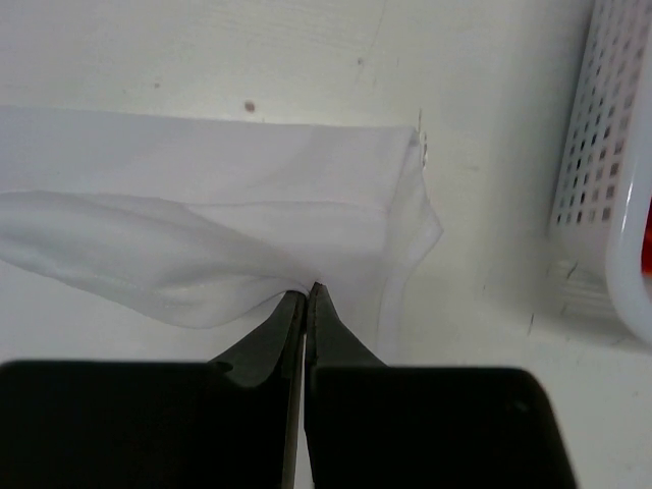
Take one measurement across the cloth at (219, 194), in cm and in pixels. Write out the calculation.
Physical size ≈ 12.5 cm
Edges: (212, 327), (223, 122)
Apparent size = √((223 − 212)² + (327 − 122)²) = 205 px
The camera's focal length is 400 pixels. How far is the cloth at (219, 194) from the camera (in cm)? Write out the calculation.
Distance from the camera = focal length × physical size / apparent size = 400 × 12.5 / 205 = 24.4 cm
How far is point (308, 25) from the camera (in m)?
0.24
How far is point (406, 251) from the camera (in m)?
0.25
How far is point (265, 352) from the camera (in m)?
0.08
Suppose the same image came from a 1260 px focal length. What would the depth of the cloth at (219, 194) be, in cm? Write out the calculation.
Distance from the camera = focal length × physical size / apparent size = 1260 × 12.5 / 205 = 76.8 cm
